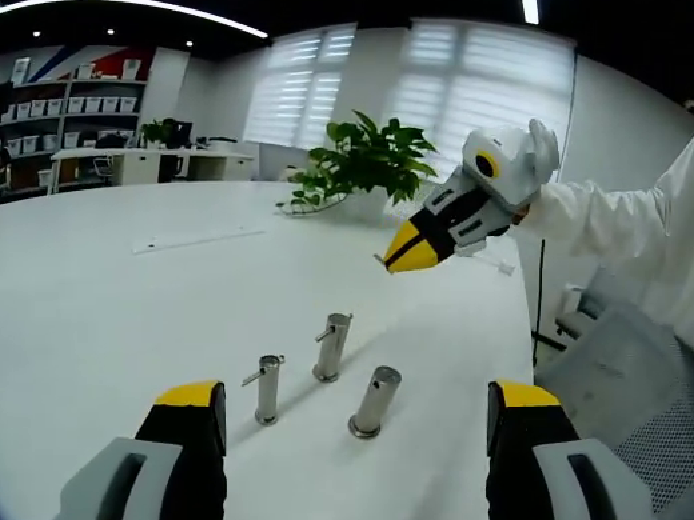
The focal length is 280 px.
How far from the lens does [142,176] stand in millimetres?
2093

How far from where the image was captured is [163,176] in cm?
286.9

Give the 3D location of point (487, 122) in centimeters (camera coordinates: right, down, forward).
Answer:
(121.0, -120.1, 202.7)

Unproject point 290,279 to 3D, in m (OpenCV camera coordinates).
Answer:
(-0.085, 0.029, 0.421)

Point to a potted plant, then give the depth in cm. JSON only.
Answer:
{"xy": [361, 158], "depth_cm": 81.6}

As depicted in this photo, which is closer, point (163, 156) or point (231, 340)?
point (231, 340)

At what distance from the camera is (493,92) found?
1.936 meters

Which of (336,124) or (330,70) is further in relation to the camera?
(330,70)

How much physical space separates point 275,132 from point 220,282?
3.559 m

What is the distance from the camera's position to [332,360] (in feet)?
0.783

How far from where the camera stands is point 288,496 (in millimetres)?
131

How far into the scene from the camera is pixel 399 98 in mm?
2424

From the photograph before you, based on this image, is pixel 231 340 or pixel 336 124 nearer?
pixel 231 340

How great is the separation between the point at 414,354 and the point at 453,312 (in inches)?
6.28

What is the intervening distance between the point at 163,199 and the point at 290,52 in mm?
3705

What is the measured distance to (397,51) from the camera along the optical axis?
7.672ft

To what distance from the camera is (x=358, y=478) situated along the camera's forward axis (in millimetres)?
155

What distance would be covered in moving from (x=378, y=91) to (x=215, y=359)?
2.968m
